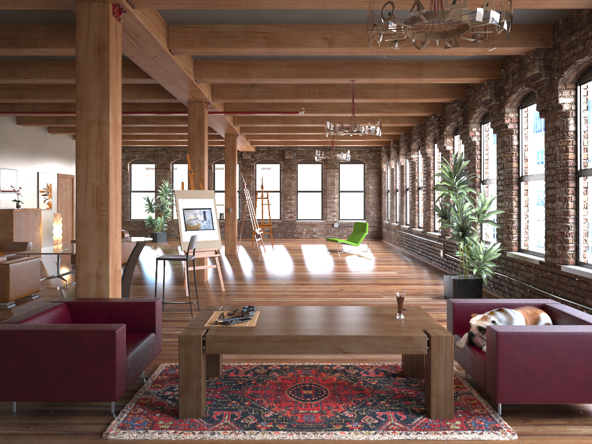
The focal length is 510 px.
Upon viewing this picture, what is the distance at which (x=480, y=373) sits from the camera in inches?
135

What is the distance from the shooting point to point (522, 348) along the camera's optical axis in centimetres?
316

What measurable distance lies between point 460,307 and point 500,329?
84 centimetres

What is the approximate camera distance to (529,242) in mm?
6823

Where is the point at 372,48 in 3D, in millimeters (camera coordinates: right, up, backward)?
(469, 919, -3138)

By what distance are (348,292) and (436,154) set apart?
496 centimetres

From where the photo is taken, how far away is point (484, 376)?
3.35 metres

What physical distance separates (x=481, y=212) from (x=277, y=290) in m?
3.23

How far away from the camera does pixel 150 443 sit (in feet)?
9.74

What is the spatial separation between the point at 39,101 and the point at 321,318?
7.44 meters

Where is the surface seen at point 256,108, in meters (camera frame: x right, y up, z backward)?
(-0.78, 1.78, -10.18)

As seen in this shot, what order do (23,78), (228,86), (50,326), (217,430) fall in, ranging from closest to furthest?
(217,430) < (50,326) < (23,78) < (228,86)

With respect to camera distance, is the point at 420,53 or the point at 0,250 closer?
the point at 420,53

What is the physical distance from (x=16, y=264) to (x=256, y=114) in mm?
5179

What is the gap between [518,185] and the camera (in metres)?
7.11

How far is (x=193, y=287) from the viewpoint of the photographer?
27.2 feet

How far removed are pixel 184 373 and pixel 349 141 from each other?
13.3 metres

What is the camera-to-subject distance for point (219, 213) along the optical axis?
713 inches

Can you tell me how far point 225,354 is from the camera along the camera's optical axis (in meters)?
4.67

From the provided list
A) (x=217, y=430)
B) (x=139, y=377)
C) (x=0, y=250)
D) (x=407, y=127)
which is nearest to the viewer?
(x=217, y=430)

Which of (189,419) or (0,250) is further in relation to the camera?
(0,250)

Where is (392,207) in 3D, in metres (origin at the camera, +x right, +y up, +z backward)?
(3.02, -0.30, -15.98)

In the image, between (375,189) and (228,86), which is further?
(375,189)
